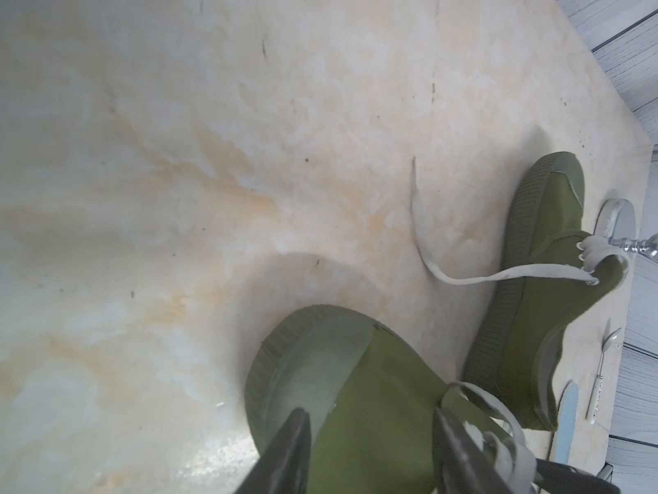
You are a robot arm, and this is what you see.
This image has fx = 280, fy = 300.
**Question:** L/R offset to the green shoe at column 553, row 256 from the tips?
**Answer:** right by 0.160 m

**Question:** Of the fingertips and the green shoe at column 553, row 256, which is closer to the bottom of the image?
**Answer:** the fingertips

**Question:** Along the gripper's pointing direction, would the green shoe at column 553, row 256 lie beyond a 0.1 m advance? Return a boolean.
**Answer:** true

